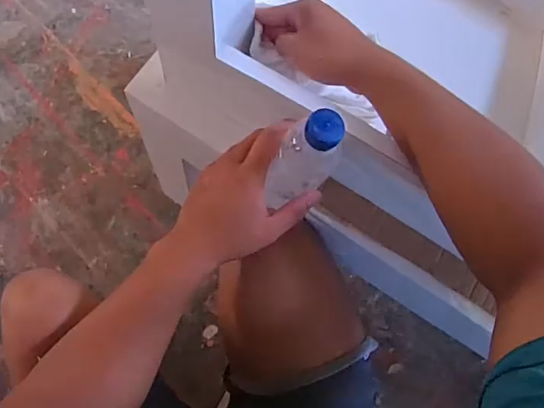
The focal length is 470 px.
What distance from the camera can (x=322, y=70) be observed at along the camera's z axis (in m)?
0.422

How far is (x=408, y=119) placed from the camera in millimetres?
404

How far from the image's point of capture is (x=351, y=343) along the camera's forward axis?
1.685 feet

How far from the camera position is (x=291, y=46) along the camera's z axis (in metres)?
0.434

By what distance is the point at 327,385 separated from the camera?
0.514m

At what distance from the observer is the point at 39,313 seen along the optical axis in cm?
43.3

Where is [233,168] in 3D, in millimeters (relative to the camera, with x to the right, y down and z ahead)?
(-35, -32, 429)

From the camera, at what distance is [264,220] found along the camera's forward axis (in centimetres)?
44.4

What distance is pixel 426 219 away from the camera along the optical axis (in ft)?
1.665

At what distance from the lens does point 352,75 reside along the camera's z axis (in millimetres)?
419

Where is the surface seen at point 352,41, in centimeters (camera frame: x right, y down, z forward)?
(8.0, -14.2, 41.1)
